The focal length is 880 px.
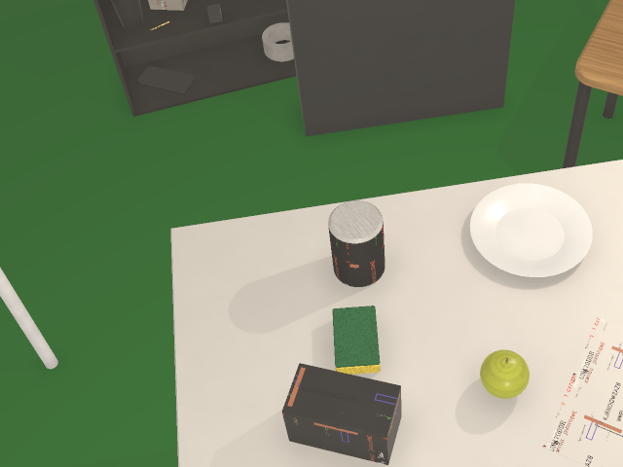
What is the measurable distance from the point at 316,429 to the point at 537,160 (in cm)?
135.7

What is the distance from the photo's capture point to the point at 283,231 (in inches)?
52.11

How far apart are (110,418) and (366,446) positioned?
3.162ft

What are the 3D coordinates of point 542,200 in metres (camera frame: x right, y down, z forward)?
(0.343, -0.048, 1.302)

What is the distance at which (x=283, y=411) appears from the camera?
1.047 meters

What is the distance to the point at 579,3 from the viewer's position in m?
2.586

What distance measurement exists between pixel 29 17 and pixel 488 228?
1.977 meters

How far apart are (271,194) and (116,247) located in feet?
1.310

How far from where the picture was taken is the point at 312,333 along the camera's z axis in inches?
47.53

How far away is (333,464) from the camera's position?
108.6cm

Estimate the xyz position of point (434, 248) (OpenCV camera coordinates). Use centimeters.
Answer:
(17.9, 2.2, 127.8)

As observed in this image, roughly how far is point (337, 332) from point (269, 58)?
1.510 meters

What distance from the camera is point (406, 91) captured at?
2256 millimetres

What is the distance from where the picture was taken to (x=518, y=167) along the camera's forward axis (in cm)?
220.7

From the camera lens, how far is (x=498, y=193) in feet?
4.306

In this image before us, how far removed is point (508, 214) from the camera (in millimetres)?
1299

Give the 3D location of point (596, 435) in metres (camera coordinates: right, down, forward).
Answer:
(0.351, 0.249, 1.077)
